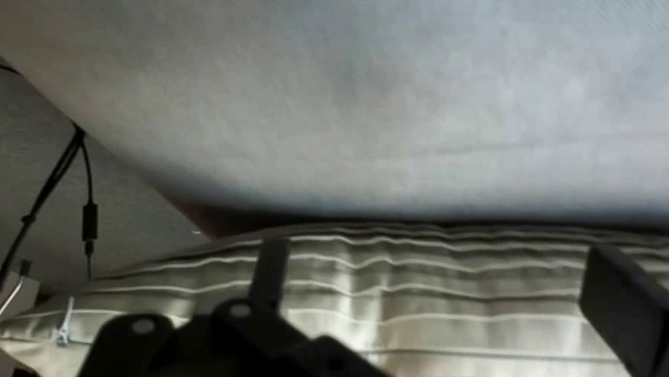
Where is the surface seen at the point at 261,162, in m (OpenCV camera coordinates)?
(-0.035, -0.012, 0.265)

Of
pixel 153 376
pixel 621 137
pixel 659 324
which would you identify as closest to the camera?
pixel 153 376

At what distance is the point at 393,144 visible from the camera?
0.243 m

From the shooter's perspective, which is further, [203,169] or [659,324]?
[203,169]

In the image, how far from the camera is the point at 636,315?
0.133 meters

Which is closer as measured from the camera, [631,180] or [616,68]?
[616,68]

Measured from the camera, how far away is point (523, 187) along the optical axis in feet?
0.895

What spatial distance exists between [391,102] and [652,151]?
117mm

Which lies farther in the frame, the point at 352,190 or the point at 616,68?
the point at 352,190

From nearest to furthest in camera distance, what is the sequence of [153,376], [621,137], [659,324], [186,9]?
[153,376] → [659,324] → [186,9] → [621,137]

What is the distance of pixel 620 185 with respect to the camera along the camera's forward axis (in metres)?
0.269

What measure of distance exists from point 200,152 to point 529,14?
0.156m

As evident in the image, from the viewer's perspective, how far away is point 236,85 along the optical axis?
209 mm

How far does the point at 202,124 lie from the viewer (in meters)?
0.236

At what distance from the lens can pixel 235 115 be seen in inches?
8.99

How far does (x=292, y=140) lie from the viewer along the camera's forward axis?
24.4 centimetres

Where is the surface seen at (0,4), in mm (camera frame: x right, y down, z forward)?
(-107, -59, 178)

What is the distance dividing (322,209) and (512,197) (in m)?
0.103

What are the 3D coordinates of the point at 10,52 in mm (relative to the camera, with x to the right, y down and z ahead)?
(-117, -49, 200)

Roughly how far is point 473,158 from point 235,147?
4.24 inches

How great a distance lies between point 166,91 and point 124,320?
128mm

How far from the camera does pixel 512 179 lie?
10.50 inches

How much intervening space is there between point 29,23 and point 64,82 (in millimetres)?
32
